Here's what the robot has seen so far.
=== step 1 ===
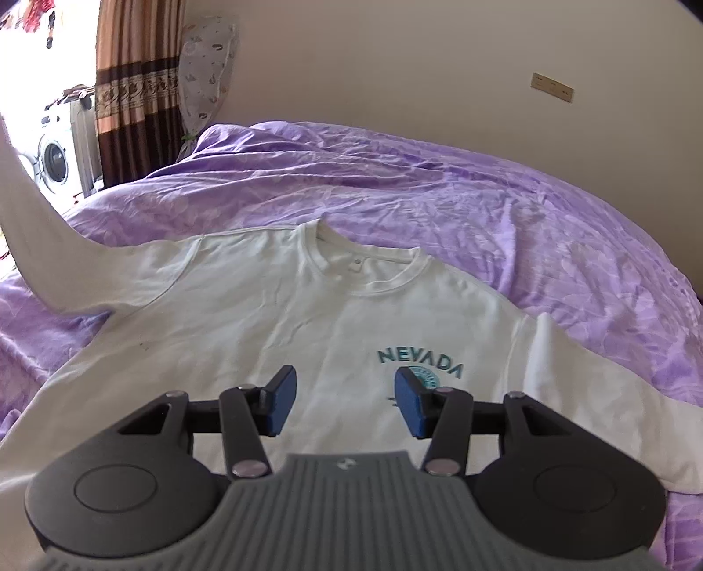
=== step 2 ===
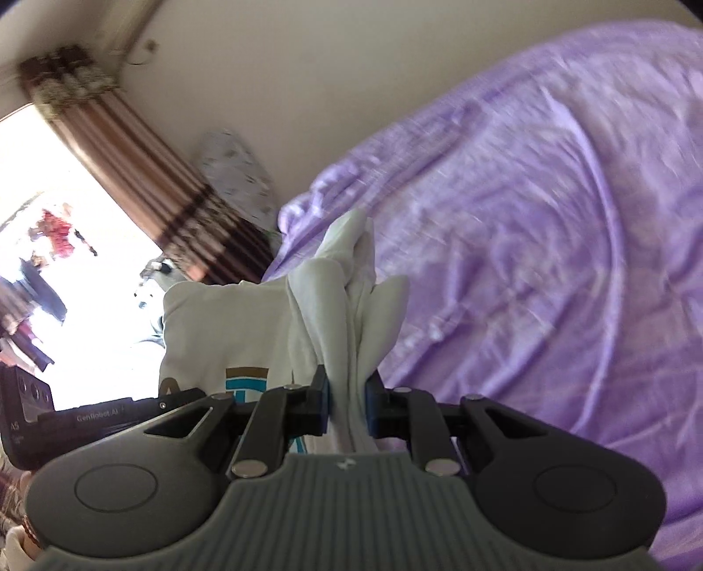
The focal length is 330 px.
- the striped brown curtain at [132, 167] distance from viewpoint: 141.4 centimeters
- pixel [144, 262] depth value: 198.0 centimeters
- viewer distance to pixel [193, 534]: 3.7 centimeters
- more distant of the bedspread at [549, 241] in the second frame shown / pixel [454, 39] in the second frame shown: pixel [454, 39] in the second frame shown
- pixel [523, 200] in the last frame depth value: 41.3 centimeters
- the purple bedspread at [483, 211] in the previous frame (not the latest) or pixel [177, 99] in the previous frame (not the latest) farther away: pixel [177, 99] in the previous frame (not the latest)
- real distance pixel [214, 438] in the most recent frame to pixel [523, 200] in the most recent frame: 47.8 centimeters
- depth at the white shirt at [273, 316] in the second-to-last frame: 37.3 centimeters
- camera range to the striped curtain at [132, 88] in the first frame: 109.0 centimeters
